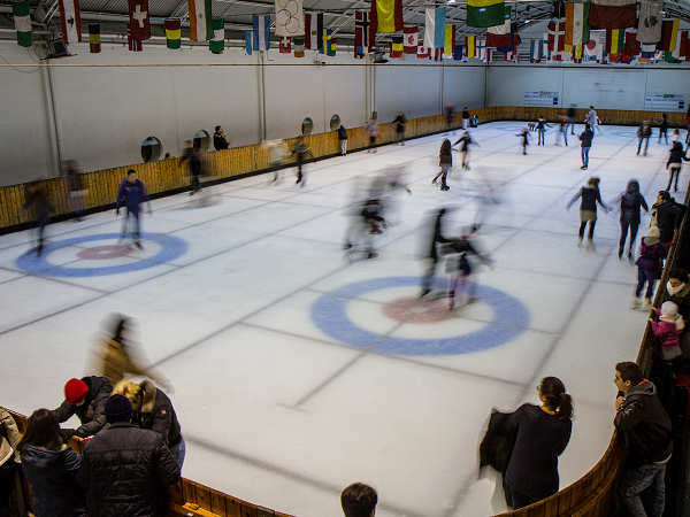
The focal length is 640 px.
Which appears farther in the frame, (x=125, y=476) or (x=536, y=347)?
(x=536, y=347)

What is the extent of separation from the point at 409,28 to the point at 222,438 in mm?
20297

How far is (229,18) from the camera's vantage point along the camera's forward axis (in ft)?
72.7

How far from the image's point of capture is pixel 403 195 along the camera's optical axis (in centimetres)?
1884

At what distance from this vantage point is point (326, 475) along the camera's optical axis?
604 cm

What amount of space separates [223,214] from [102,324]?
7671mm

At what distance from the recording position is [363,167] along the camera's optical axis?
24391mm

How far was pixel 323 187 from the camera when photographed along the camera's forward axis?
20.3 meters

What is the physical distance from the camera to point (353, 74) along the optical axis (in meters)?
31.0

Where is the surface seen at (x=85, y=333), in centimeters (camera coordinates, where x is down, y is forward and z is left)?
(111, 941, 381)

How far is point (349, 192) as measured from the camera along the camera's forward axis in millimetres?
19578

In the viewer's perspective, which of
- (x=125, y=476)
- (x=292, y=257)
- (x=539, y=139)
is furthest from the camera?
(x=539, y=139)

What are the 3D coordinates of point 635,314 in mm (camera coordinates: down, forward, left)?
(865, 9930, -4504)

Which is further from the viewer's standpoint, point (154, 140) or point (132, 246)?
point (154, 140)

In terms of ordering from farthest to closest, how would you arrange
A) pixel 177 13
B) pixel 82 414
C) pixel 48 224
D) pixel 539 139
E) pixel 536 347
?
pixel 539 139 > pixel 177 13 > pixel 48 224 > pixel 536 347 > pixel 82 414

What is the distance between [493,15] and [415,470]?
10.8 m

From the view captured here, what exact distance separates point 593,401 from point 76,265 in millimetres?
9808

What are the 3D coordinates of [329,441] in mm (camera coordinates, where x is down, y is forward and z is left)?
(1891, 6602, 160)

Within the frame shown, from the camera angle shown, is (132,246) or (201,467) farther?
(132,246)

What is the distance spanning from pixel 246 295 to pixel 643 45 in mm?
20894

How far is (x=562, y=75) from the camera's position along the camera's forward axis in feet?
145

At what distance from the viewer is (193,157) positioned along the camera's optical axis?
18.0 m

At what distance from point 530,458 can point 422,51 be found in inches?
981
